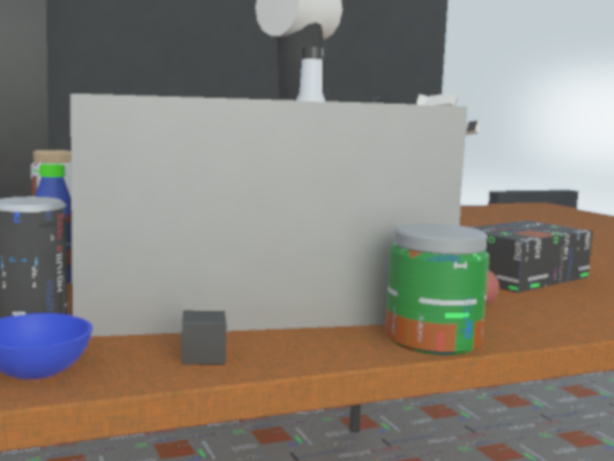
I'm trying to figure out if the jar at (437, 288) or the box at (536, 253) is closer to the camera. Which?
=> the jar
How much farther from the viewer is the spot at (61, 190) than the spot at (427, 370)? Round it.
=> 18 cm
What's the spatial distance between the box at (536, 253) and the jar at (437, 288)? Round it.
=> 32 cm
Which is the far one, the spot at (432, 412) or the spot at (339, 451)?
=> the spot at (432, 412)
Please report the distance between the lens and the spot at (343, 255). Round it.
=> 70 cm
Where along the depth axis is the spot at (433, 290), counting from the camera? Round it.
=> 63 cm
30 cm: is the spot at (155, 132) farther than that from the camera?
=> yes
